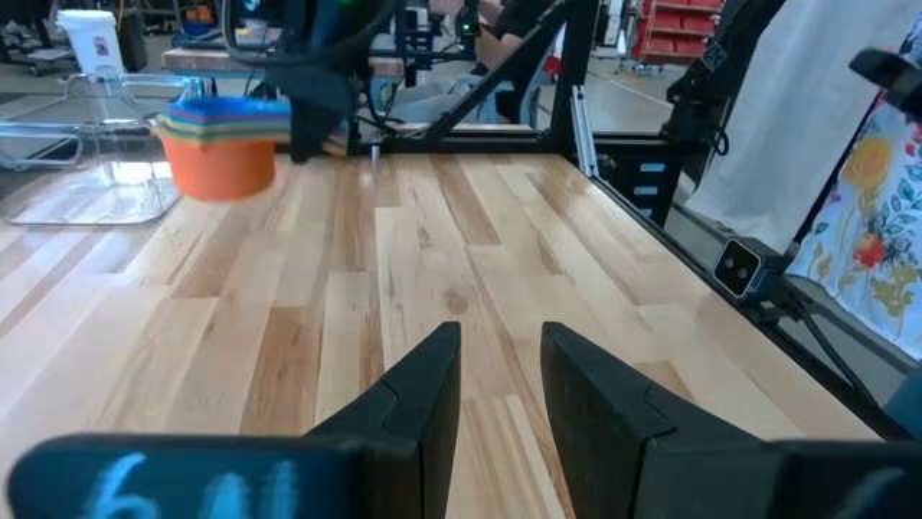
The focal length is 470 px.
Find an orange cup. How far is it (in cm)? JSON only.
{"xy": [225, 167], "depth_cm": 36.7}
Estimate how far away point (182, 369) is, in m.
0.318
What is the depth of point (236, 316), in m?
0.371
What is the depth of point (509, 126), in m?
0.840
